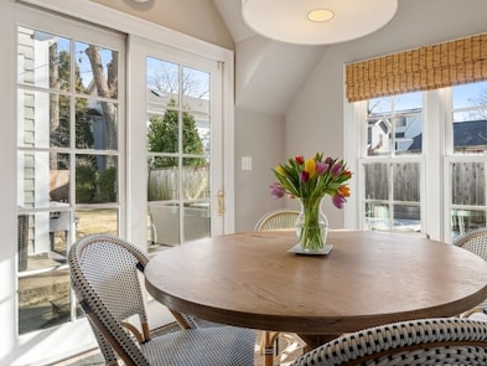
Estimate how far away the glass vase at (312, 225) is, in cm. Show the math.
Endpoints: (311, 198), (311, 253)
True span ≈ 23.0 cm
Apparent span = 253 - 198 = 55 px
Focal length ≈ 380 px
Depth = focal length × true span / apparent span = 380 × 23.0 / 55 = 158.9 cm
